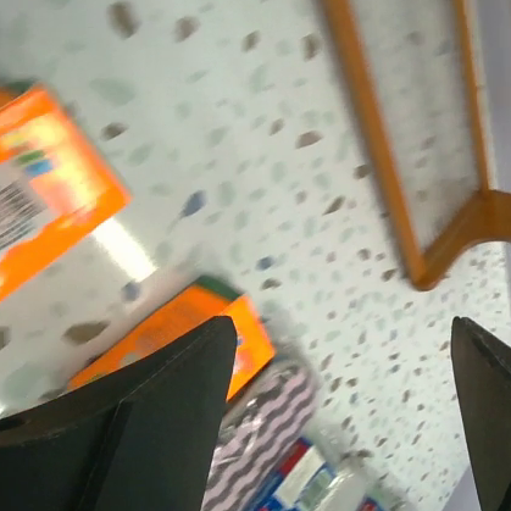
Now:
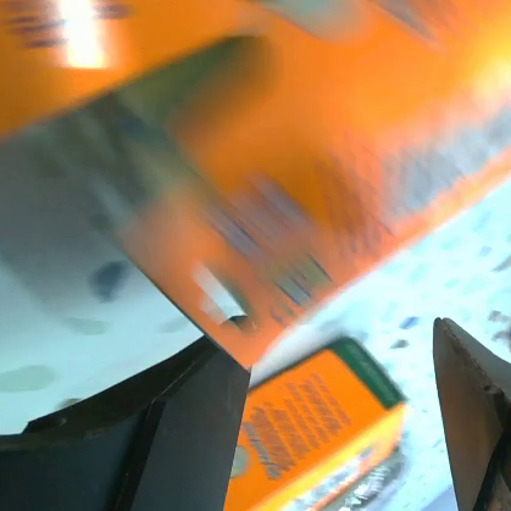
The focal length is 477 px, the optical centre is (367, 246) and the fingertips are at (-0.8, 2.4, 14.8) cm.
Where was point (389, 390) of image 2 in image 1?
[235, 292]
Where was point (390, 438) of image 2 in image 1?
[254, 328]
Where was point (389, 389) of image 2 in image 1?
[235, 292]
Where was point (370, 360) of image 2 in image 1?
[222, 282]
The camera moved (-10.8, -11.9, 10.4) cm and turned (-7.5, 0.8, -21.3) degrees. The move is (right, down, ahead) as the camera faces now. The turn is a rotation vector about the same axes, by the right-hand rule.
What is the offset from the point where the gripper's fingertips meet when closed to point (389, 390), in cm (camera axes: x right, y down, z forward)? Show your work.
Same point in image 1: (235, 292)
Lens distortion: small
Without the rotation = (235, 292) rotated by (7.5, -0.8, 21.3) degrees = (231, 178)
Shift in y = 178 - 390 = -212 px
Pixels from centre = 178 - 246 = -68 px
Depth = (focal length · move down - pixels from centre · move ahead) / shift = (477 · (-11.9) - (-68) · 10.4) / (-212) = (-5676.3 - (-707.2)) / (-212) = -4969.1 / (-212) = 23.4 cm
Right of the camera = (x - centre x) · depth / focal length = (389 - 367) · 23.4 / 477 = 1.1 cm
Down from the camera = (y - centre y) · depth / focal length = (390 - 246) · 23.4 / 477 = 7.1 cm
From the fingertips = (right, down, depth) - fingertips = (1.1, 7.1, 23.4) - (-0.8, 2.4, 14.8) = (1.9, 4.7, 8.6) cm
Would the fingertips close on that exact spot? no
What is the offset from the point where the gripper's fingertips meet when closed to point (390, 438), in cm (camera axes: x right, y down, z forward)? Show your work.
Same point in image 1: (254, 328)
Lens distortion: small
Without the rotation = (254, 328) rotated by (7.5, -0.8, 21.3) degrees = (237, 219)
Shift in y = 219 - 438 = -219 px
Pixels from centre = 219 - 246 = -27 px
Depth = (focal length · move down - pixels from centre · move ahead) / shift = (477 · (-11.9) - (-27) · 10.4) / (-219) = (-5676.3 - (-280.8)) / (-219) = -5395.5 / (-219) = 24.6 cm
Right of the camera = (x - centre x) · depth / focal length = (390 - 367) · 24.6 / 477 = 1.2 cm
Down from the camera = (y - centre y) · depth / focal length = (438 - 246) · 24.6 / 477 = 9.9 cm
From the fingertips = (right, down, depth) - fingertips = (1.2, 9.9, 24.6) - (-0.8, 2.4, 14.8) = (2.0, 7.5, 9.8) cm
Would the fingertips close on that exact spot? no
